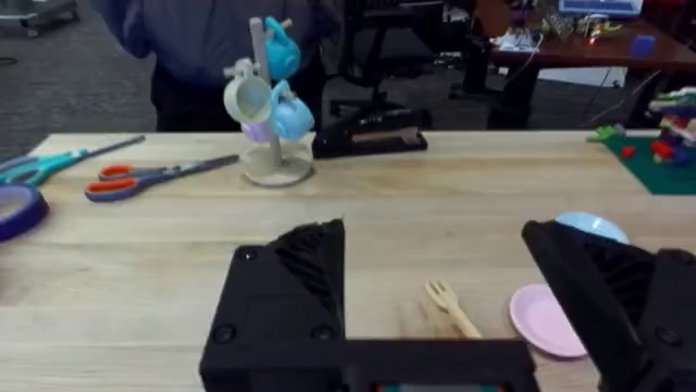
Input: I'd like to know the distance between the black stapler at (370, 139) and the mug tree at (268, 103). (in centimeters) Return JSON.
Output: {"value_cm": 18.6}
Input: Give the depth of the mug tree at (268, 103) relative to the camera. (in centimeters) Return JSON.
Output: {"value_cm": 49.9}
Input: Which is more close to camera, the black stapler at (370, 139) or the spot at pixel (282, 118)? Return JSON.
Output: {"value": "spot at pixel (282, 118)"}
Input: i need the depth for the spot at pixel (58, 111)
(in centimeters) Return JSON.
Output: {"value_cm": 253.0}
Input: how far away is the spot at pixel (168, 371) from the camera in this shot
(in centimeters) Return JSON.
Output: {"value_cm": 34.7}
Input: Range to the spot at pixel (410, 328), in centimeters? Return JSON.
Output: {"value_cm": 38.1}
